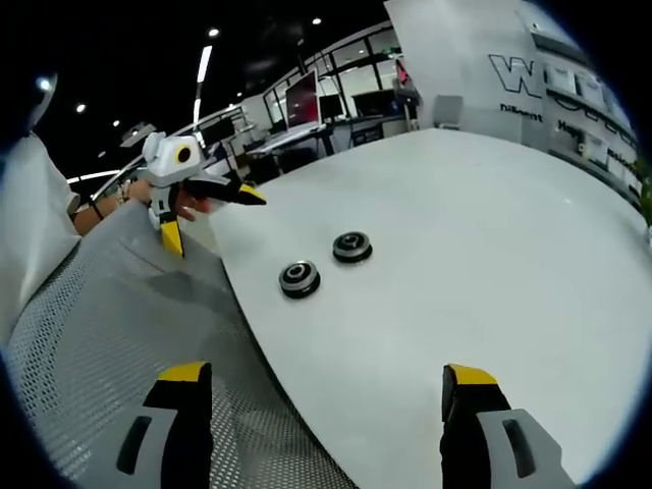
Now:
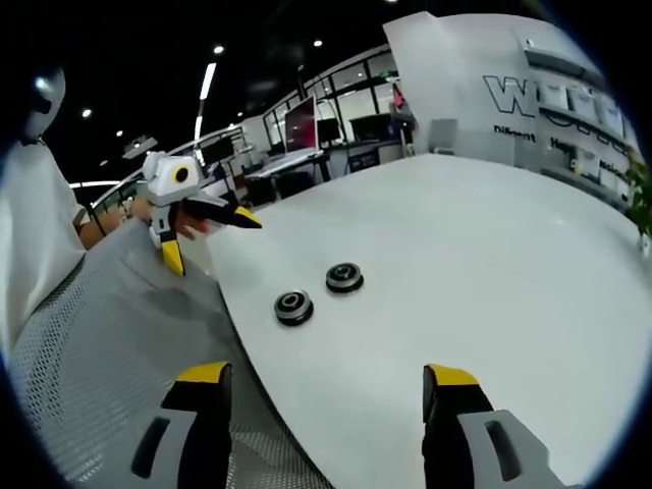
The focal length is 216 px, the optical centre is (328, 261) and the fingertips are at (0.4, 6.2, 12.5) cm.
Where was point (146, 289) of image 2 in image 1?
[144, 271]
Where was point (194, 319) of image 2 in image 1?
[196, 300]
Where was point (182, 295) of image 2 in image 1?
[183, 276]
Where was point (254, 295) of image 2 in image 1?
[258, 268]
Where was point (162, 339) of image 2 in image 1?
[162, 321]
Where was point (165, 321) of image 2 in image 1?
[165, 303]
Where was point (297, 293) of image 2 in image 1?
[303, 264]
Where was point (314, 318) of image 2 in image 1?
[321, 289]
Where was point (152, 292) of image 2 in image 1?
[151, 275]
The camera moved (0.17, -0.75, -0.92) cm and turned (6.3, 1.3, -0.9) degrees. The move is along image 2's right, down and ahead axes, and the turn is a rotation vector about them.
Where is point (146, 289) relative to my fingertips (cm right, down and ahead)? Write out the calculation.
In image 1: (144, 271)
Lens distortion: too large to triangulate
Depth by eye ≈ 17.6 cm
Right of the camera ≈ -20.3 cm
Down from the camera ≈ 3.2 cm
From the fingertips = (right, down, depth) − fingertips = (-20.3, 3.2, 17.6) − (0.4, 6.2, 12.5) = (-20.7, -3.0, 5.1) cm
Is that point where the fingertips would close? no
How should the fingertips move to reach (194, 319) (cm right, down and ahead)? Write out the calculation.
In image 1: (196, 300)
Lens distortion: too large to triangulate
Depth by eye ≈ 22.7 cm
Right of the camera ≈ -16.9 cm
Down from the camera ≈ 7.3 cm
From the fingertips = (right, down, depth) − fingertips = (-16.9, 7.3, 22.7) − (0.4, 6.2, 12.5) = (-17.3, 1.1, 10.2) cm
Is that point where the fingertips would close? no
